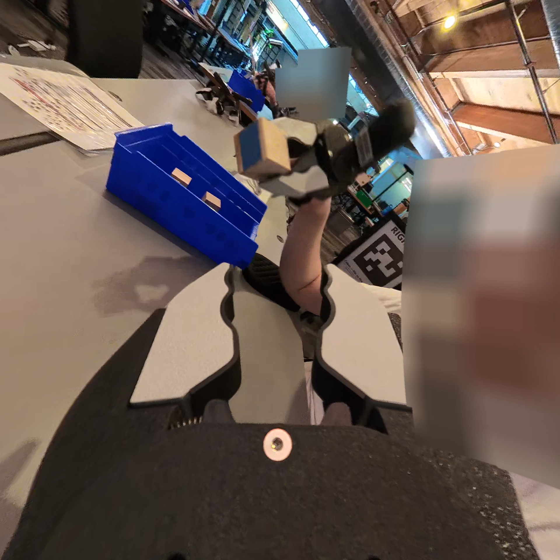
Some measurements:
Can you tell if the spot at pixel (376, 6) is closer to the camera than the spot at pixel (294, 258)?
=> Nope.
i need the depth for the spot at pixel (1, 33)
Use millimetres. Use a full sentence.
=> From the lens, the spot at pixel (1, 33) is about 1570 millimetres away.
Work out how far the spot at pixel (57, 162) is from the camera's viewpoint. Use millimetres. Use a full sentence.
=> The spot at pixel (57, 162) lies at roughly 378 millimetres from the camera.
